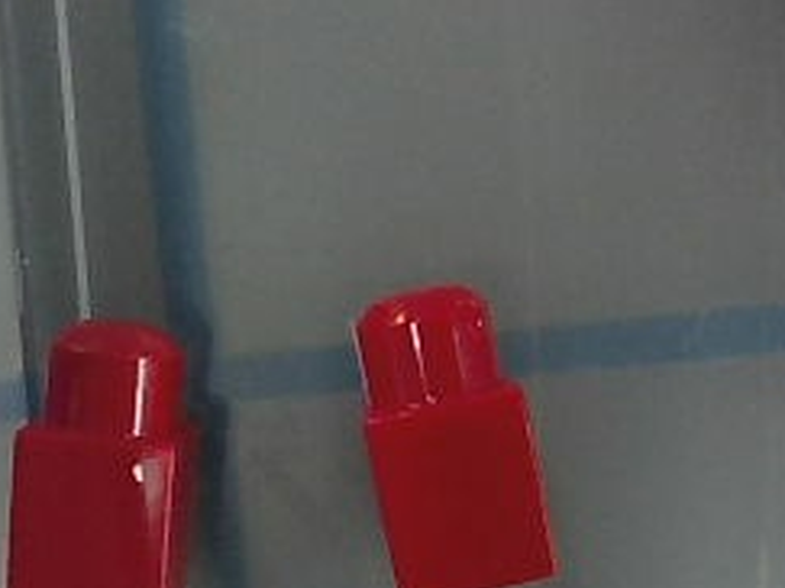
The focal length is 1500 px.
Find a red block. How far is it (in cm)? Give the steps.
Pixel: (444, 428)
Edge pixels: (369, 457), (531, 425)
Apparent size = sqrt((531 - 369)^2 + (457 - 425)^2) = 165 px
True size: about 3.0 cm
Depth = focal length * true size / apparent size = 1500 * 3.0 / 165 = 27.3 cm
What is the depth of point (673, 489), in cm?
31.7
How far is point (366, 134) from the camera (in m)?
0.303
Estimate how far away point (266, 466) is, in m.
0.316
